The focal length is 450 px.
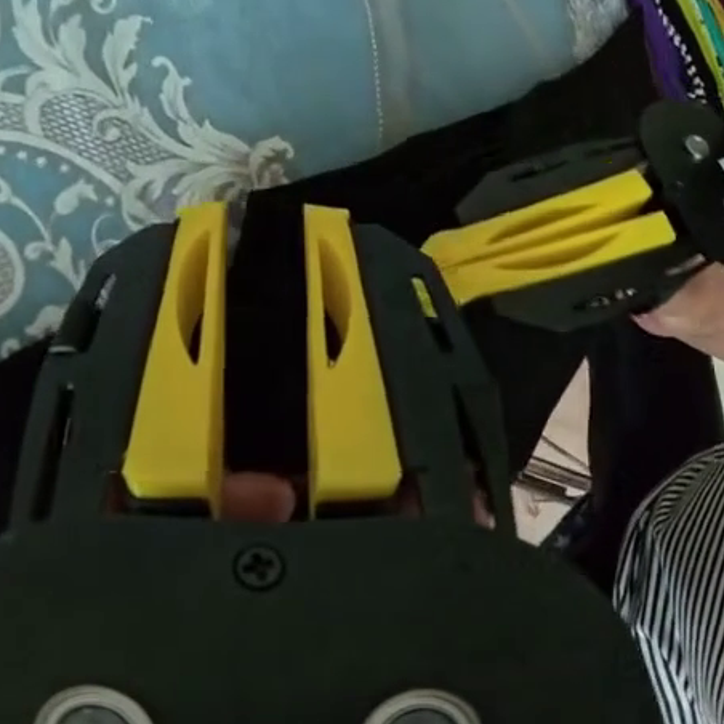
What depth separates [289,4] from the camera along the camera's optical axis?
0.240m

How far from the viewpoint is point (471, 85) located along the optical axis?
37.5 centimetres

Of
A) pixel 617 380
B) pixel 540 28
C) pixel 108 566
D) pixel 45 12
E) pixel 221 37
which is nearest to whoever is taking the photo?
pixel 108 566

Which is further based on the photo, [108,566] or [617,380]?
[617,380]

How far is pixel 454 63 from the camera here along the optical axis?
354 millimetres

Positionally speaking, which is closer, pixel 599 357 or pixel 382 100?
pixel 382 100

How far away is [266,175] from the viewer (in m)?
0.258

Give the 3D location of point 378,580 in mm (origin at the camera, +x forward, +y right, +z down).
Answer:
(58, 3, 29)

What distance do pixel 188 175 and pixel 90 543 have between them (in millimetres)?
225

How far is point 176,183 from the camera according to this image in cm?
22.2

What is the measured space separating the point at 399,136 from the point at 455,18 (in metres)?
0.162

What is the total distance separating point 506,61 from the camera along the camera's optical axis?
16.14 inches

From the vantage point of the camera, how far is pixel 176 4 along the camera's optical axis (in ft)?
0.630

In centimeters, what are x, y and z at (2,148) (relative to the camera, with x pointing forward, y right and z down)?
(15.6, -17.6, -9.7)

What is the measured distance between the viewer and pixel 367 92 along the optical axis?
0.297m

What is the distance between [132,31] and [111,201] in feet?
0.336

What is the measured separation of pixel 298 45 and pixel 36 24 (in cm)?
17.5

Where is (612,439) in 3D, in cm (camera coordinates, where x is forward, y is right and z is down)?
(80.5, 46.8, 16.6)

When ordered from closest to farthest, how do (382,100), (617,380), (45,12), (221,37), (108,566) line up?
(108,566), (45,12), (221,37), (382,100), (617,380)

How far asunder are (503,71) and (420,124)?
16.6cm

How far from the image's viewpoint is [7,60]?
0.142 m

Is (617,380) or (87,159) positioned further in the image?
(617,380)

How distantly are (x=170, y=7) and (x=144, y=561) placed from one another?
0.281 metres
